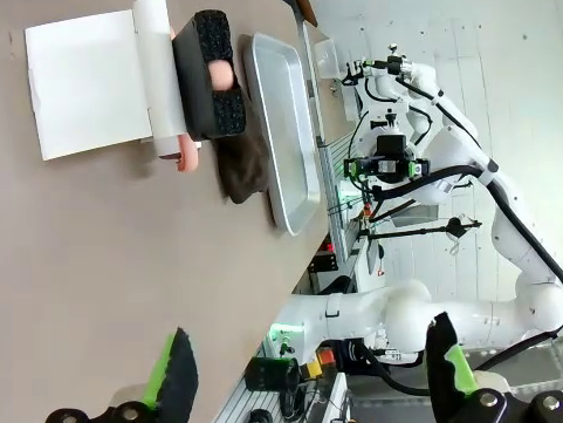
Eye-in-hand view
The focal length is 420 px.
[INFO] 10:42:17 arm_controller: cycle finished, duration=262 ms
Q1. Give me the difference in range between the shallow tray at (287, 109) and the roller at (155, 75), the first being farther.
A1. 23.3 inches

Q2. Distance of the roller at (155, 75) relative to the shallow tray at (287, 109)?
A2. 24.1 inches

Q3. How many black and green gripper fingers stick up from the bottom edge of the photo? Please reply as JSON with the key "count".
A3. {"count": 2}

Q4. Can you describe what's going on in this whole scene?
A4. This is a sideways view of a workspace with a beige tabletop holding a few items, including a silvery tray, a black foam-like object and a white roll with a sheet attached. White robot arms with black cables stand beyond the table, in front of a pale wall. Two black and green gripper fingers reach in from the bottom edge.

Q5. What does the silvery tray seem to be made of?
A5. Shiny metal, perhaps aluminium

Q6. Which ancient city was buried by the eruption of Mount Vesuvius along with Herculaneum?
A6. Pompeii was buried along with Herculaneum in AD 79.

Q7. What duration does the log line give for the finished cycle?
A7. The log gives a duration of 262 ms.

